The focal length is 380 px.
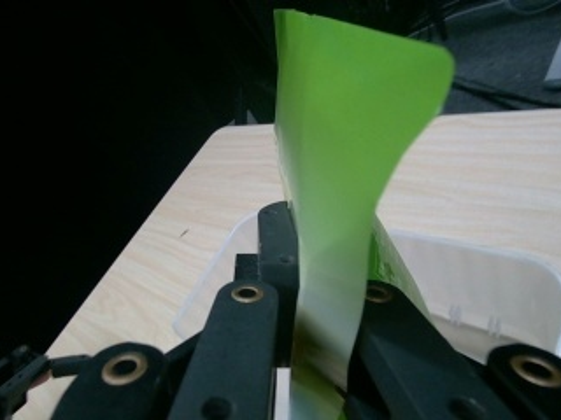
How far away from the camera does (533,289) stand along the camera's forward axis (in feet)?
0.727

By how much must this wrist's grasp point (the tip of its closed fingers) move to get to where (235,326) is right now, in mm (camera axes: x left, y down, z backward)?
(9, 13, 50)

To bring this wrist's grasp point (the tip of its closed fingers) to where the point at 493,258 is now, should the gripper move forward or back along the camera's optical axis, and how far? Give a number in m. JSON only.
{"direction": "forward", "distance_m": 0.110}

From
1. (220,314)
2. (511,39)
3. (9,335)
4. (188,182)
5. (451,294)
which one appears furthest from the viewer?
(511,39)

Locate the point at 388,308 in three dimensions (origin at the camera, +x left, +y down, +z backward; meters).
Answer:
(-0.019, 0.018, -0.071)

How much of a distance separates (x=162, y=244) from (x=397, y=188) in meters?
0.330

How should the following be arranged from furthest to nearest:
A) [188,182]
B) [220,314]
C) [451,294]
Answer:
[188,182], [451,294], [220,314]

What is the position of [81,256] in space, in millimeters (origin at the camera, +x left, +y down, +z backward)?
(599, 140, -1106)

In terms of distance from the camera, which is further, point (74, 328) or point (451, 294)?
point (74, 328)

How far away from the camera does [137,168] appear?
121.2cm

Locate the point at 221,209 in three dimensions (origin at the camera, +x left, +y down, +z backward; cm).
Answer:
(8.3, -0.1, -52.8)

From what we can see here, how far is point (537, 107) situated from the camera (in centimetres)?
122.1

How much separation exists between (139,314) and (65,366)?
11.6 cm

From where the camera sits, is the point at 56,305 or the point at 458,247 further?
the point at 56,305

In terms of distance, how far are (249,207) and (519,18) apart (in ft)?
5.278

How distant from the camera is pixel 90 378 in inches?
2.09

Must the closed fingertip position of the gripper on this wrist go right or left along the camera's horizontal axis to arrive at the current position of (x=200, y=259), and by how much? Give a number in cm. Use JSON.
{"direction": "left", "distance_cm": 10.3}

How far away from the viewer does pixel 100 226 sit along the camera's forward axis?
1139 millimetres

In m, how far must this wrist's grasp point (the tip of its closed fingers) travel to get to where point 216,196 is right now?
0.450

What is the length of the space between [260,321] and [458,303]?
0.844 ft

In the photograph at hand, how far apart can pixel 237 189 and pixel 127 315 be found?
8.75 inches

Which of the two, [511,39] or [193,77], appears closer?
[193,77]

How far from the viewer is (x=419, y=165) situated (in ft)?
1.352

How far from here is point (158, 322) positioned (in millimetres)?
441

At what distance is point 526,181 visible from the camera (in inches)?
13.50

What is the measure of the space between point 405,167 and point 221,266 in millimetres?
228

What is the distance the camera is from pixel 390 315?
0.068 metres
